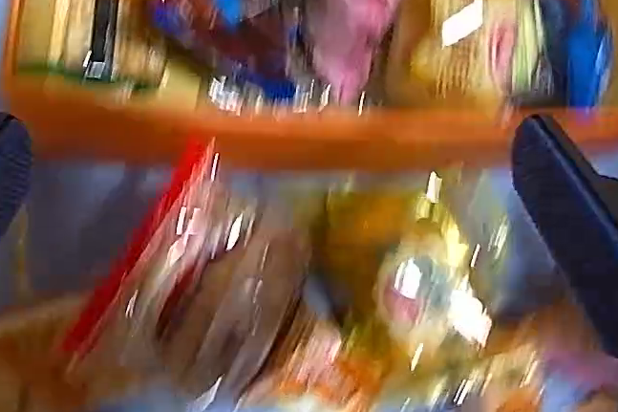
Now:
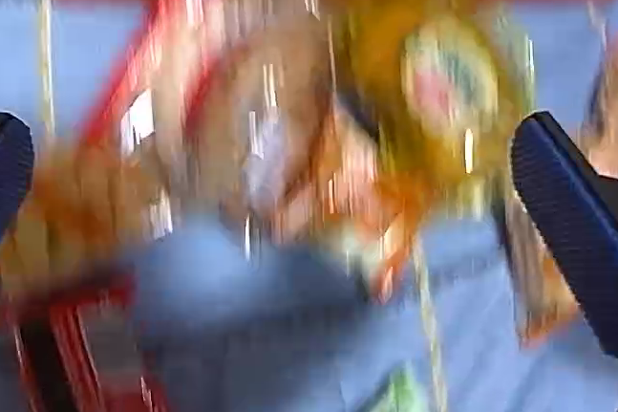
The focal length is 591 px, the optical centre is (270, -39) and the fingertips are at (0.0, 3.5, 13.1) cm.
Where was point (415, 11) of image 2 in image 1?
[397, 222]
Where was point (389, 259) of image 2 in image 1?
out of view
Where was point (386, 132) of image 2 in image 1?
[354, 321]
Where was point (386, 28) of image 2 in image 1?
[367, 226]
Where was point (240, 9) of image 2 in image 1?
[223, 231]
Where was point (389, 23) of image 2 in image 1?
[370, 222]
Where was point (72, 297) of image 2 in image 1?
out of view
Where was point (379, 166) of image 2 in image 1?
[343, 349]
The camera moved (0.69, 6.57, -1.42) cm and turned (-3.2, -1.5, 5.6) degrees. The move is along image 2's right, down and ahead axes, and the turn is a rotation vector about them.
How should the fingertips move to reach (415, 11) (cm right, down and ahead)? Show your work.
Match in image 1: (397, 222)
Lens distortion: too large to triangulate
Depth ~ 24.5 cm
Right of the camera = (x - centre x) * depth / focal length = (415 - 270) * 24.5 / 591 = 6.0 cm
Down from the camera = (y - centre y) * depth / focal length = (11 - (-39)) * 24.5 / 591 = 2.1 cm
Offset = (right, down, depth) - fingertips = (6.0, 2.1, 24.5) - (0.0, 3.5, 13.1) = (6.0, -1.4, 11.4) cm
Between the fingers? no
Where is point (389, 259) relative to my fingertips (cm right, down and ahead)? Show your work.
Match in image 1: out of view, so can't triangulate
Depth ~ 22.4 cm
Right of the camera ~ 5.0 cm
Down from the camera ~ 12.6 cm
Offset = (right, down, depth) - fingertips = (5.0, 12.6, 22.4) - (0.0, 3.5, 13.1) = (5.0, 9.1, 9.3) cm
Between the fingers? no
